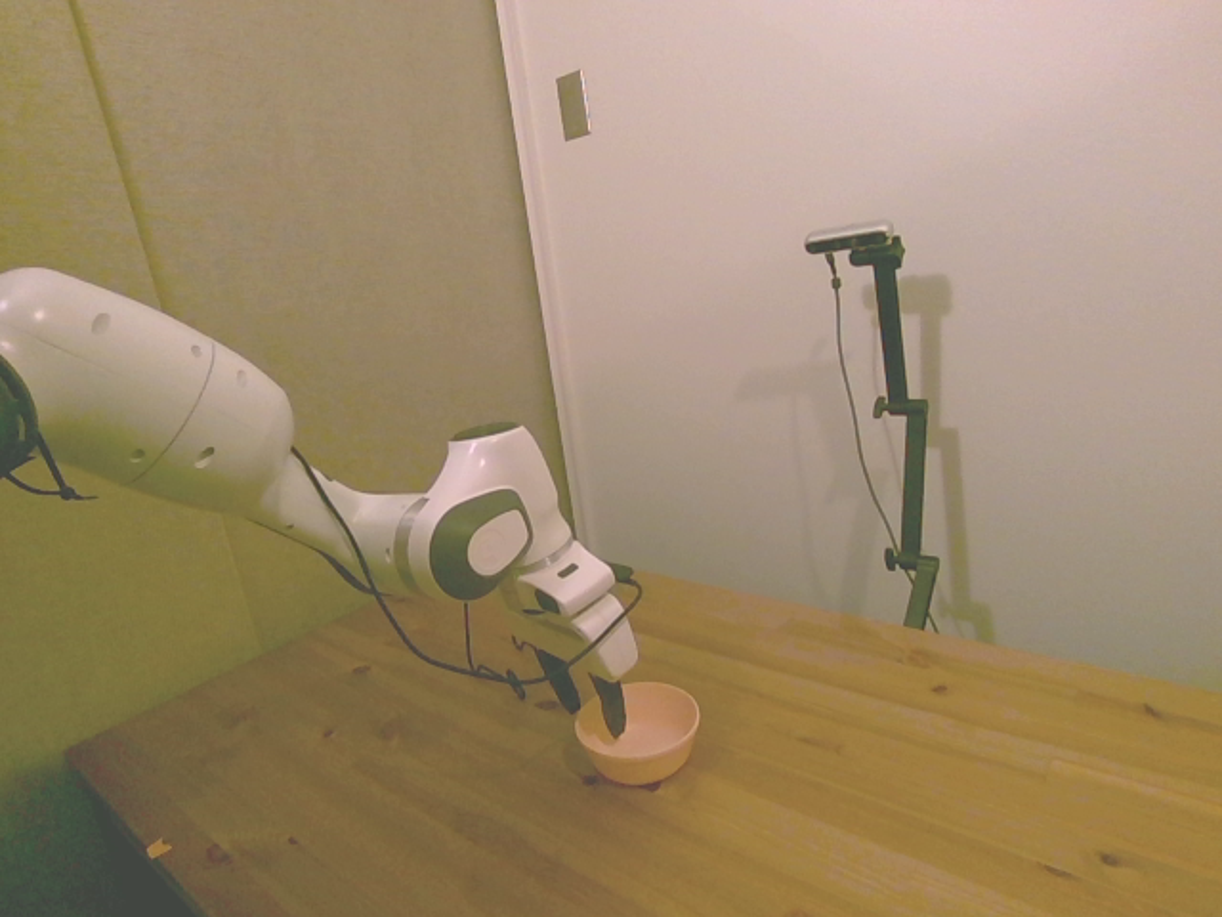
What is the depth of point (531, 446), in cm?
70.1
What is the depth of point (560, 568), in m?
0.712
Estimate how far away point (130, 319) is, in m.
0.435
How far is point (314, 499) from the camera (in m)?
0.639
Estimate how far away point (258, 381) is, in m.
0.491
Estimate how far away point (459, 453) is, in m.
0.673
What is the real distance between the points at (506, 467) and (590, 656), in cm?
20.0
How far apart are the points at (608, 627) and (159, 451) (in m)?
0.395
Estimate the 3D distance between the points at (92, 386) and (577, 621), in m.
0.419
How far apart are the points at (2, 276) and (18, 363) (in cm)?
5.8
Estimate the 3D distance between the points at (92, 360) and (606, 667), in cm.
47.1
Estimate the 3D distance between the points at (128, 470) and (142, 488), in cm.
2.5
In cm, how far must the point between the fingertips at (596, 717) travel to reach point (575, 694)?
4.2
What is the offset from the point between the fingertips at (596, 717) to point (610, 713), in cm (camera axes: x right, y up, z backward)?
1.5, 2.4, 5.8
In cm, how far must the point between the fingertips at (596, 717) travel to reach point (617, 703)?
6.6
